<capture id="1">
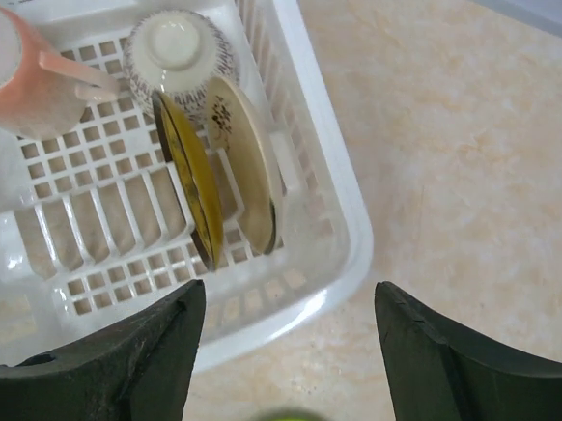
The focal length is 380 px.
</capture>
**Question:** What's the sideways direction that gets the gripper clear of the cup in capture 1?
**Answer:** right

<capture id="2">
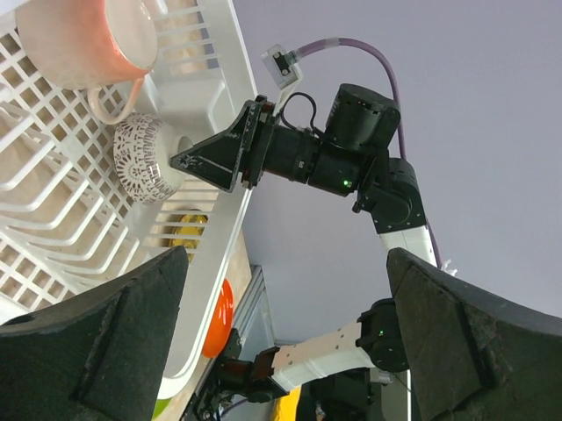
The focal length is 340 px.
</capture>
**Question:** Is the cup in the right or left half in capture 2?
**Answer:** left

